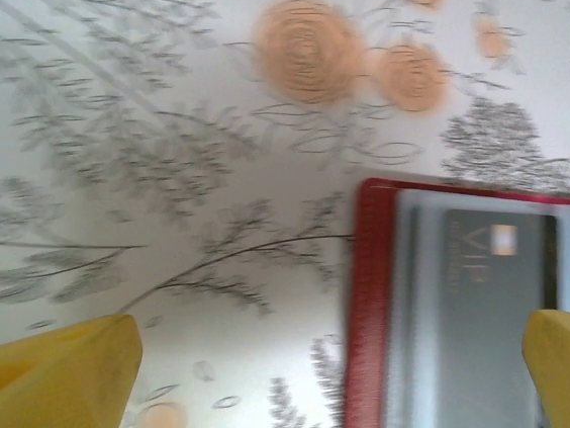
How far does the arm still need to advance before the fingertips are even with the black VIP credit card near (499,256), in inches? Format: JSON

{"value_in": 2.4}

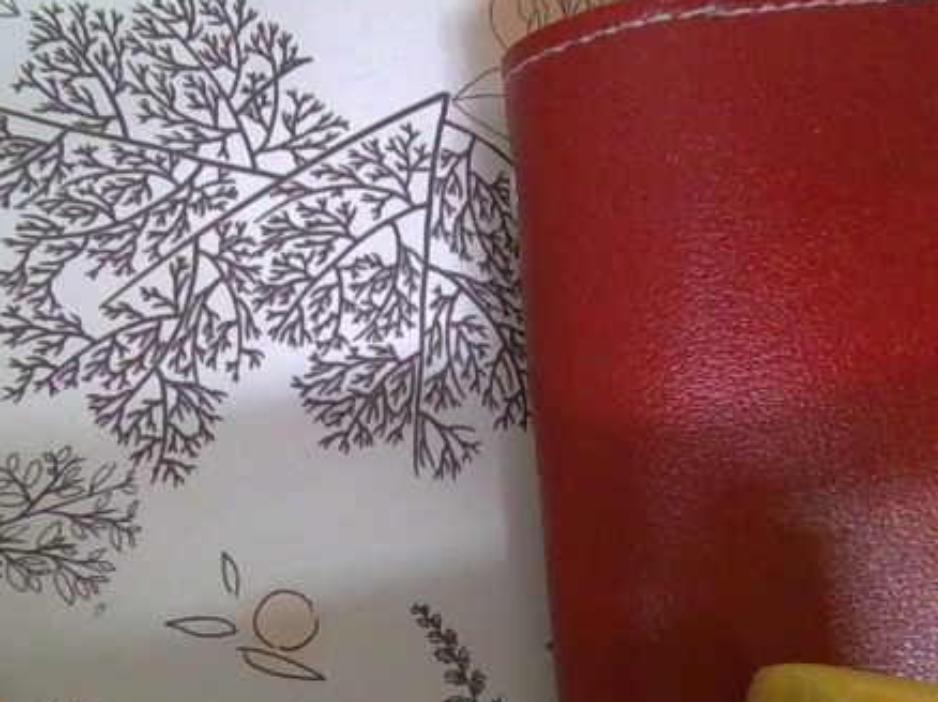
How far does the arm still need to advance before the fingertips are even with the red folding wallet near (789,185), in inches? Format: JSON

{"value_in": 0.7}

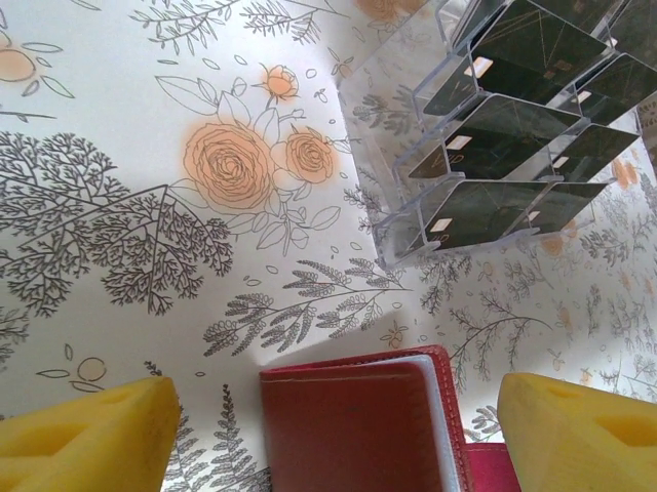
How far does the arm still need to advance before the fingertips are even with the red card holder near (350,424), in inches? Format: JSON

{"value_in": 0.3}

